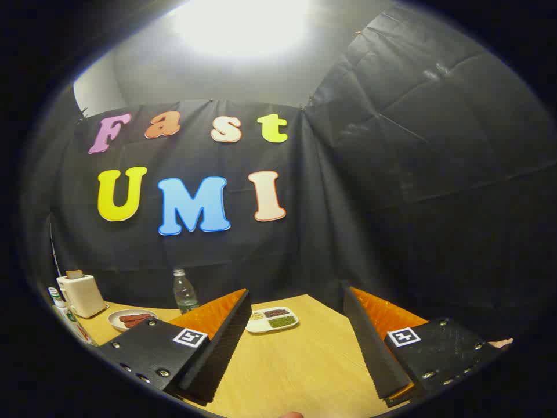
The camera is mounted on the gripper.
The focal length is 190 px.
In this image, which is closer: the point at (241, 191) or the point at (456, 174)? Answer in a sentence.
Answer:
That's the point at (456, 174).
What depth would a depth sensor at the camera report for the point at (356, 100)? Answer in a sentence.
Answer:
It's roughly 800 millimeters from the lens.
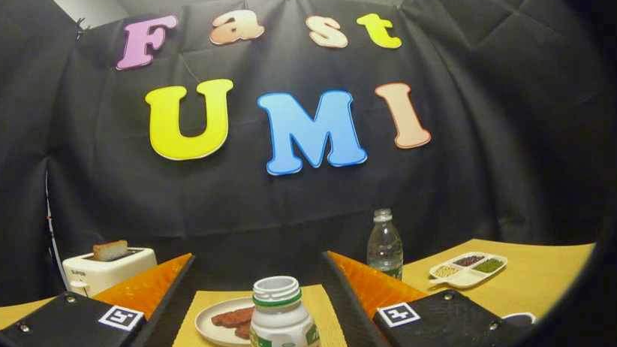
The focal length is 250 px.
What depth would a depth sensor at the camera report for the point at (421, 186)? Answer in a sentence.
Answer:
It's roughly 832 millimeters from the lens.
